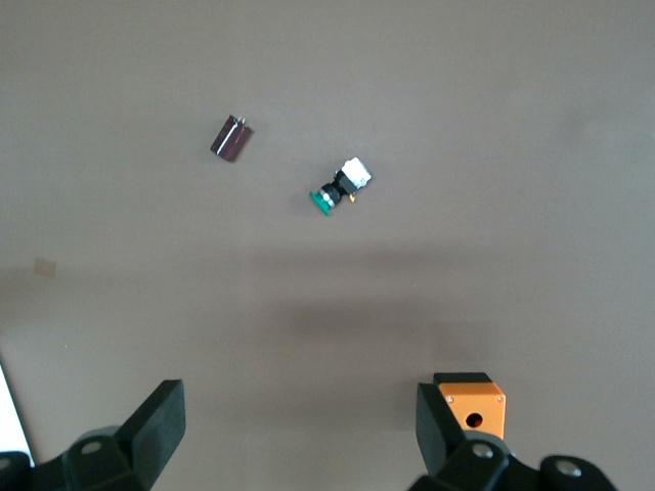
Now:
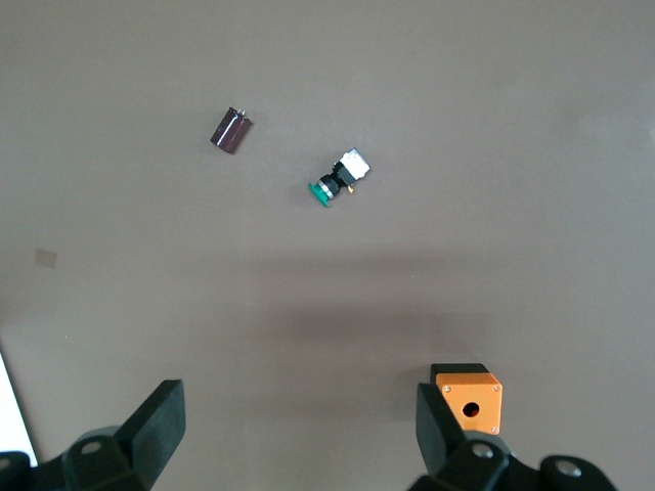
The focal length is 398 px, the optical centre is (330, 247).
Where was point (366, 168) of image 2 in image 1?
[368, 176]
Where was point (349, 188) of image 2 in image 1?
[351, 197]
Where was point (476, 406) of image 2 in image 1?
[479, 417]
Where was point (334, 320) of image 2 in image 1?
[335, 329]
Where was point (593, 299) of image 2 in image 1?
[597, 307]
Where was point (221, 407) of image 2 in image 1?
[222, 416]
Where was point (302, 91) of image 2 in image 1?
[303, 98]
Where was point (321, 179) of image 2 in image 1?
[323, 188]
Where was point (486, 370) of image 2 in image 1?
[489, 380]
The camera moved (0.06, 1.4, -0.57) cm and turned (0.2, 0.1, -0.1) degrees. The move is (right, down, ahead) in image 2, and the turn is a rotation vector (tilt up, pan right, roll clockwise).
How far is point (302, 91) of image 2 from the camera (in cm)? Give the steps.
Match in image 1: (303, 98)
Lens distortion: small
With the camera's turn undone = (303, 98) rotated by (-0.2, -0.1, 0.1) degrees = (303, 100)
Shift in y = 100 − 91 = 9 px, too small to triangulate
Estimated depth ≈ 51.3 cm
